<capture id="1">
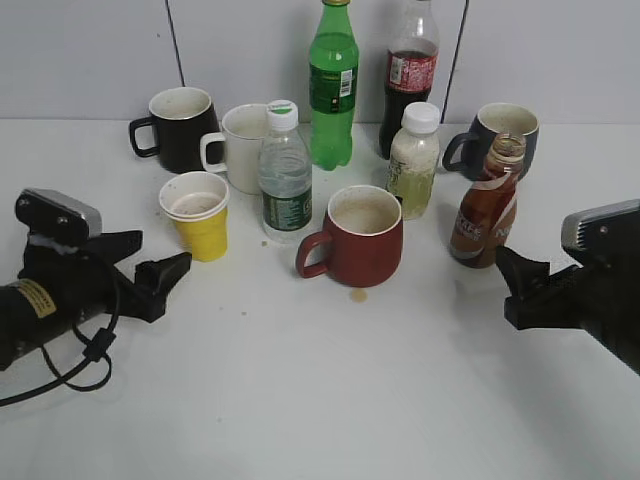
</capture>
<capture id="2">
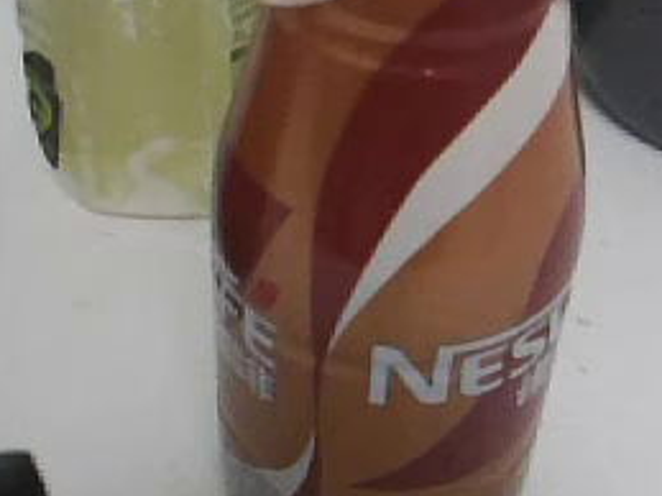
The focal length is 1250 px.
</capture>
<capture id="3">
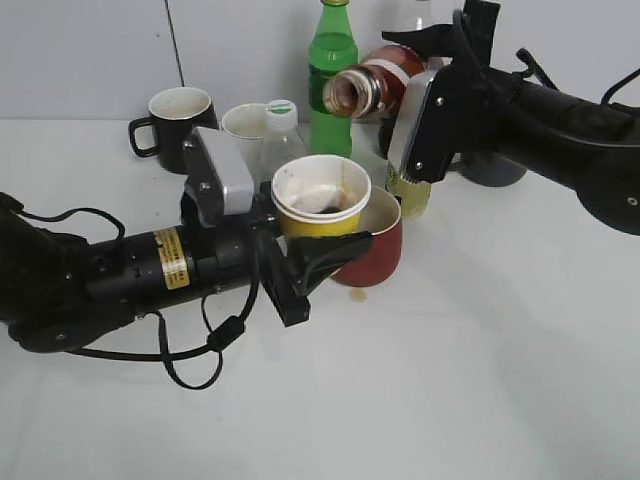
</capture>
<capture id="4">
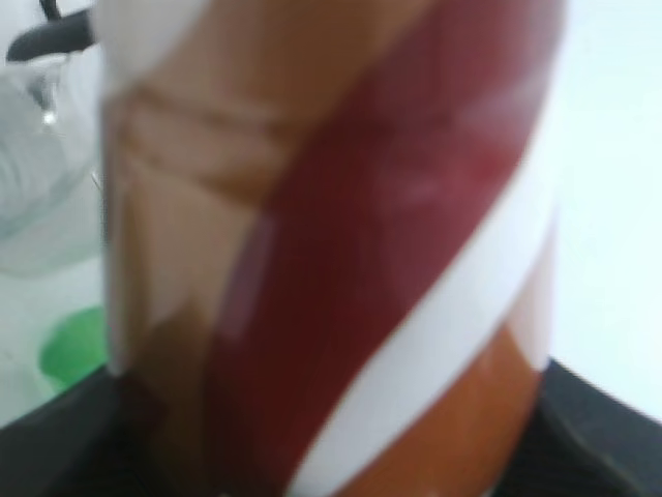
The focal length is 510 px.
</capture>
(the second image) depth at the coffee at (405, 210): 16 centimeters.
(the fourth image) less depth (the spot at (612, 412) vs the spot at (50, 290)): The spot at (612, 412).
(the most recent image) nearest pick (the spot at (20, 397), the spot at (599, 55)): The spot at (20, 397).
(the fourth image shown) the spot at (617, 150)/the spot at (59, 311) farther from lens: The spot at (617, 150).
